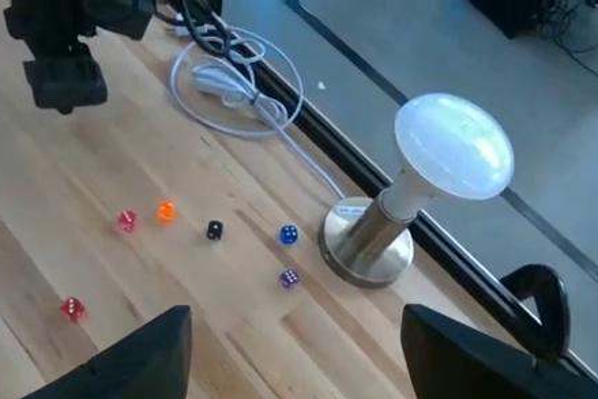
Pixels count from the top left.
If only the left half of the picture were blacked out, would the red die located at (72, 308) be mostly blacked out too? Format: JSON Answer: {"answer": "yes"}
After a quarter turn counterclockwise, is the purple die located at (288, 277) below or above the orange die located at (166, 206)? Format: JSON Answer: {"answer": "above"}
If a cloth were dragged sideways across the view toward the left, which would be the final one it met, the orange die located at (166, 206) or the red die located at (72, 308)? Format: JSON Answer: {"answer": "the red die"}
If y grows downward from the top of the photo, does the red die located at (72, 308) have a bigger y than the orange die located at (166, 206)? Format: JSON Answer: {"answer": "yes"}
